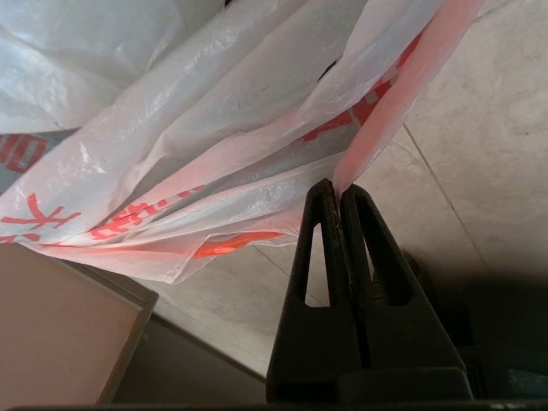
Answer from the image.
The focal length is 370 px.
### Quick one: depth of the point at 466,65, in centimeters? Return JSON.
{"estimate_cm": 34.7}

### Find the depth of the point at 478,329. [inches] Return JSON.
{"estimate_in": 18.2}

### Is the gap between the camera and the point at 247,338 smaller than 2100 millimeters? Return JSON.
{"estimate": true}

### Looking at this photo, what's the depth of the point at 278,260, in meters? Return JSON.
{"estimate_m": 0.645}

